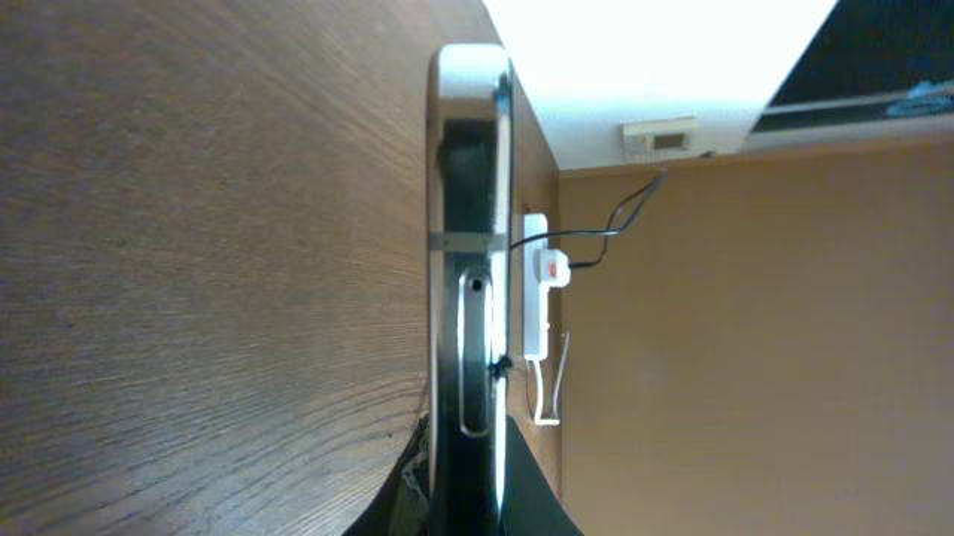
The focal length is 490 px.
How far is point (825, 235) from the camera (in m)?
0.89
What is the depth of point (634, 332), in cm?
99.9
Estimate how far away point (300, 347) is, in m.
0.21
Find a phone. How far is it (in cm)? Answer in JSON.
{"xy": [471, 73], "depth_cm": 6.5}
